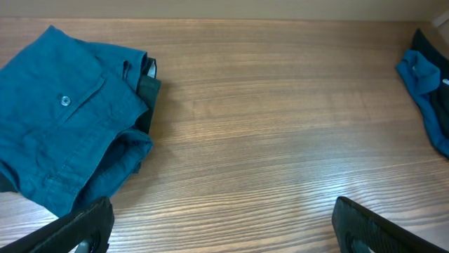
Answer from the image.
In the direction the gripper is pointing, how far off is the fabric at [75, 146]?
22.3 centimetres.
Is the fabric at [75, 146] on the gripper's right or left side?
Left.
